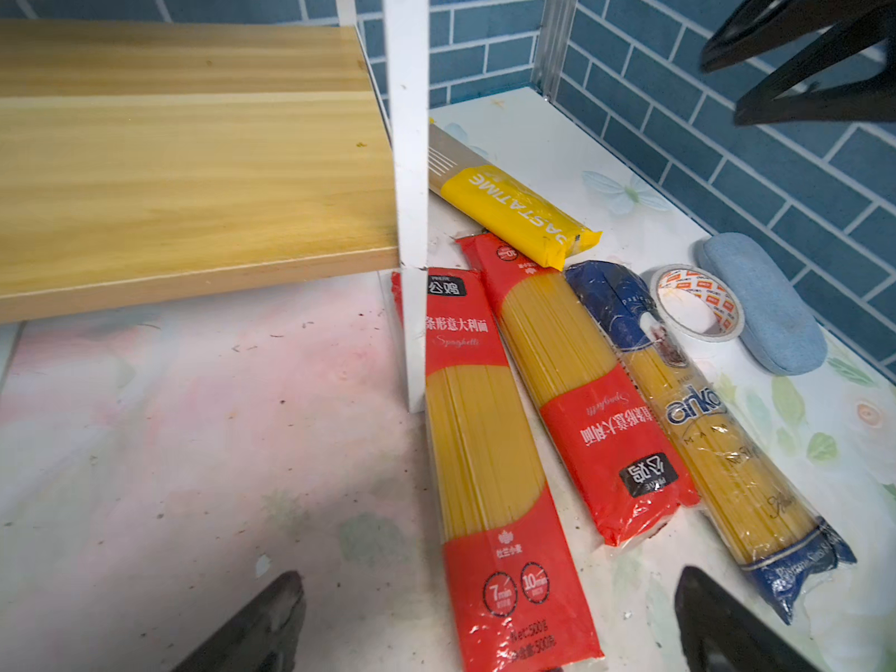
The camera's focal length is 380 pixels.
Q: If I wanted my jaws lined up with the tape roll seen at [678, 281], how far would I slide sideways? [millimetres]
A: Around 195 millimetres right.
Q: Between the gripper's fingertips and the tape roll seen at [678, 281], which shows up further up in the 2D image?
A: The tape roll seen at [678, 281] is further up in the 2D image.
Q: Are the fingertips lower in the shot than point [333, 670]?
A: No.
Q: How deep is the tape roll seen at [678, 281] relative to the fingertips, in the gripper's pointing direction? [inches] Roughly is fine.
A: Still 13 inches.
